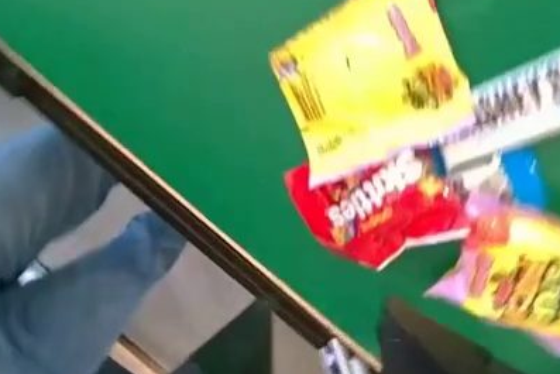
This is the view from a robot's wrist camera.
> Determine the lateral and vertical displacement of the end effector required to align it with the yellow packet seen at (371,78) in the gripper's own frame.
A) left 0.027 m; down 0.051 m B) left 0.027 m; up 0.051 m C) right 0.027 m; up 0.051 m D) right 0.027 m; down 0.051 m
C)
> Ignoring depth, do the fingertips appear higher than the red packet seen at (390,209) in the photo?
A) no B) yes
A)
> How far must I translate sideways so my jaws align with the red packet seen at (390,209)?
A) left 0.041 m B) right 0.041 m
B)
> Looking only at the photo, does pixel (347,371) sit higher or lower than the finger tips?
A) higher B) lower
B)
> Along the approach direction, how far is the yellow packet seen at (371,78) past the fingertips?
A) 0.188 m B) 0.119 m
B)
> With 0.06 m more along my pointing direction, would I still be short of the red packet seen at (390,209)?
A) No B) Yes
B)
